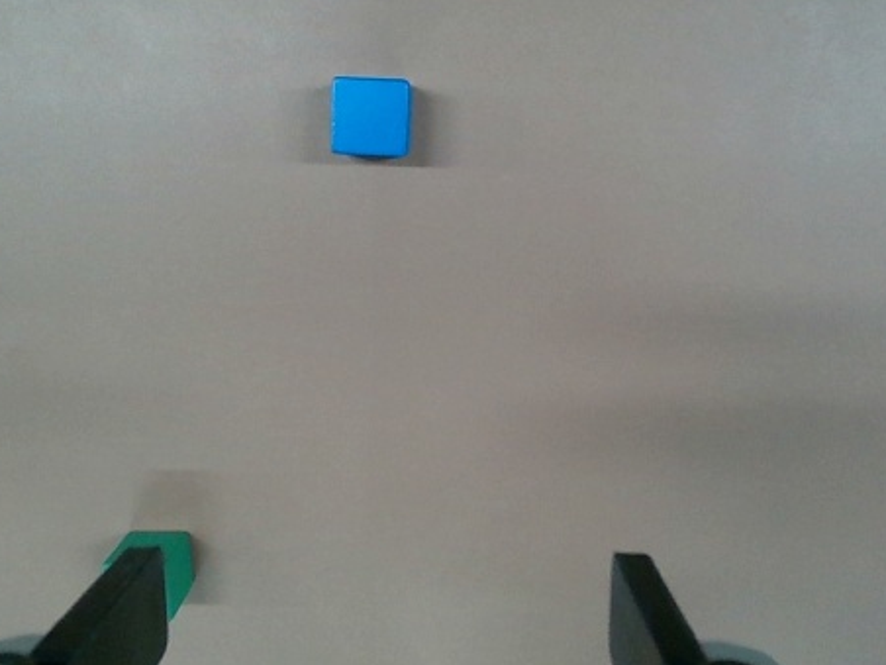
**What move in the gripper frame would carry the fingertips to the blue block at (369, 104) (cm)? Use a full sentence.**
The gripper should go 3.5cm to the left, 14.3cm up and 34.0cm forward.

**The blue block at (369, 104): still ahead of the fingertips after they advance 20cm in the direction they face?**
yep

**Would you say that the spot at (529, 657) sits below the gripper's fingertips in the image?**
Yep.

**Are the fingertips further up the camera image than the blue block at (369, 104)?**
Nope.

